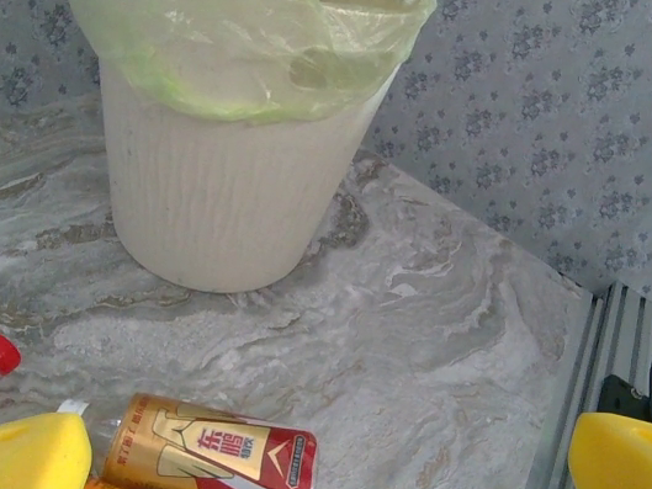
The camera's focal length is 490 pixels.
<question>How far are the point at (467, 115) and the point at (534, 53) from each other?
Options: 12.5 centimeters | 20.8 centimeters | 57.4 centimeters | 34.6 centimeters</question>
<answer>12.5 centimeters</answer>
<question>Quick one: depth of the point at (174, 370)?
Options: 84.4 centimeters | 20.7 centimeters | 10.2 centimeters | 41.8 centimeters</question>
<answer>41.8 centimeters</answer>
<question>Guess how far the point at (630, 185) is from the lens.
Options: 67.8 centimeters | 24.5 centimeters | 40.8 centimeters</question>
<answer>67.8 centimeters</answer>
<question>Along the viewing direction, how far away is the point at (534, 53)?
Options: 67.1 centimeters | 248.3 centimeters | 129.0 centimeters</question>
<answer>67.1 centimeters</answer>
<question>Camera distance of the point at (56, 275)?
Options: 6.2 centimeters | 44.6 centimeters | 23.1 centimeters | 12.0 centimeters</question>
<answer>44.6 centimeters</answer>
